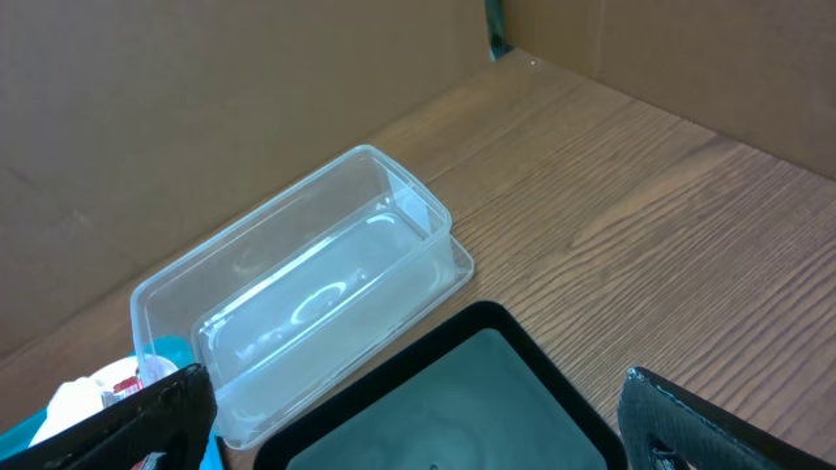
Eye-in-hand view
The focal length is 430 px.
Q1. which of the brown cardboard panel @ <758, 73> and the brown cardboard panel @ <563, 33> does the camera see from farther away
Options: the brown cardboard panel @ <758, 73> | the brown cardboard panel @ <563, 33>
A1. the brown cardboard panel @ <563, 33>

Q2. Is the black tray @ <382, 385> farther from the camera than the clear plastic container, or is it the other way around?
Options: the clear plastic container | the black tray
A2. the clear plastic container

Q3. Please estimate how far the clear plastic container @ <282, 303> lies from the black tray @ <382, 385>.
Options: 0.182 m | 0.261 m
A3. 0.182 m

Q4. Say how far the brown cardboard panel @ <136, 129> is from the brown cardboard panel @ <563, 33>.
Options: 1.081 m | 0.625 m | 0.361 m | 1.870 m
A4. 0.625 m

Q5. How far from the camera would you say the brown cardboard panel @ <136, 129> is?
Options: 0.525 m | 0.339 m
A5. 0.525 m

